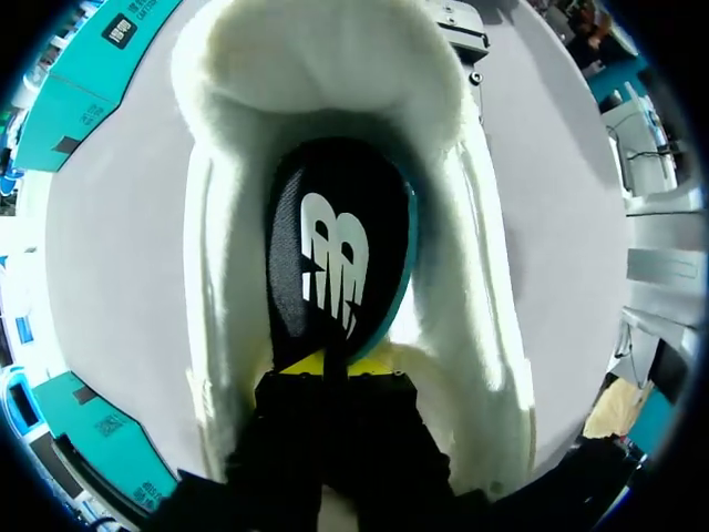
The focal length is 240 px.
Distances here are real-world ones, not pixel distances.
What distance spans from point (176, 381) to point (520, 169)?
321mm

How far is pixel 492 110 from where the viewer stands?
119 mm

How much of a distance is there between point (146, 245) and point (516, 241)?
0.28 meters

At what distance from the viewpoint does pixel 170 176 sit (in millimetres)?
133

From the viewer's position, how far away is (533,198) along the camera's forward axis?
123 mm

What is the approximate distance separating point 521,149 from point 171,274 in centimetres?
27.5

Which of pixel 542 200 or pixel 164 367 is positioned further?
pixel 164 367

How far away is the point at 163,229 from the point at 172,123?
9.4 cm

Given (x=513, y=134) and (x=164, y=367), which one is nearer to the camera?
(x=513, y=134)

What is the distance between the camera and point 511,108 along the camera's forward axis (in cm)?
11.7

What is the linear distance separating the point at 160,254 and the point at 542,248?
28.5cm

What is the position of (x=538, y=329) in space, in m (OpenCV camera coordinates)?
(0.148, 0.050, 0.130)

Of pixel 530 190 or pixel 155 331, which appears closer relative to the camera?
pixel 530 190

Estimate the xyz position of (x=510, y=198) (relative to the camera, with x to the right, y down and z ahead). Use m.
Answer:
(0.110, -0.044, 0.124)

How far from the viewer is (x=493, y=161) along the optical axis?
123 millimetres

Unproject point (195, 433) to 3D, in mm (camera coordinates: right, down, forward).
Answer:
(-150, 169, 151)

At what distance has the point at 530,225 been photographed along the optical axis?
125mm

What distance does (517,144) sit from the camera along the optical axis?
120mm

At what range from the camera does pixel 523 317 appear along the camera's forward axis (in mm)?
130

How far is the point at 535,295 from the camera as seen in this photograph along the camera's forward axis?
0.13m

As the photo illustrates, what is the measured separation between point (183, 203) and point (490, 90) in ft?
0.81
